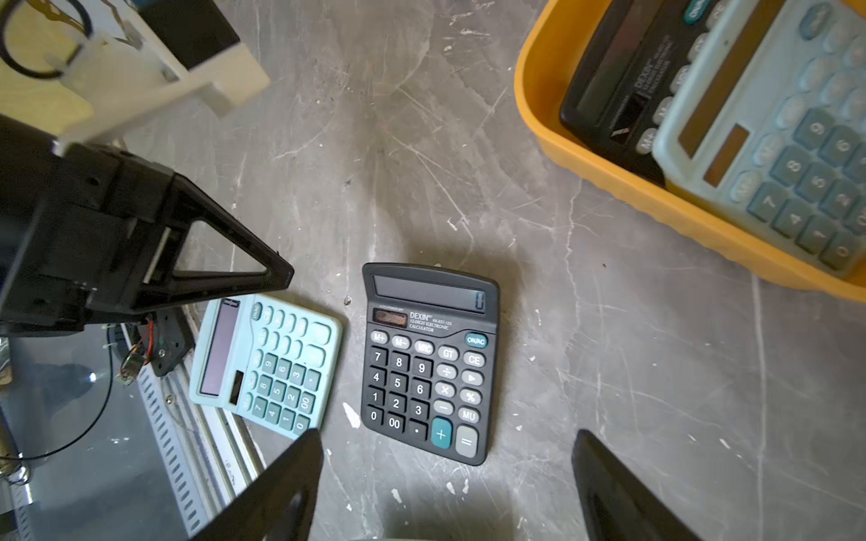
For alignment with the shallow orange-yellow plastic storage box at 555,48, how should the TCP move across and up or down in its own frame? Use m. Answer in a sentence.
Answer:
The gripper should go 0.079 m to the right and 0.125 m up.
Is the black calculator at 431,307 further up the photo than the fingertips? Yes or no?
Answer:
Yes.
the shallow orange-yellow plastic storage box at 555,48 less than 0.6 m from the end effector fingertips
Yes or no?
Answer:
yes
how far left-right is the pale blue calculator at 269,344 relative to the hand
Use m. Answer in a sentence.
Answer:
The lateral offset of the pale blue calculator at 269,344 from the gripper fingertips is 0.182 m to the left.
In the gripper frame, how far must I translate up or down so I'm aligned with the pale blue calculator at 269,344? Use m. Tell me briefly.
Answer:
Move 0.117 m down.
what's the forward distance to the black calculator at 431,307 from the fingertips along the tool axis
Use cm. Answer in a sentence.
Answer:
The approach-axis offset between the TCP and the black calculator at 431,307 is 14.9 cm.
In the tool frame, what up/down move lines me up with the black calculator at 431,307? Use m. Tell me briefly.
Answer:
Go 0.048 m down.
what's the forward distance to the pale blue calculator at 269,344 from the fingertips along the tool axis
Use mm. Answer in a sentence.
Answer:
Depth-wise, along the approach, the pale blue calculator at 269,344 lies in front of the fingers by 187 mm.
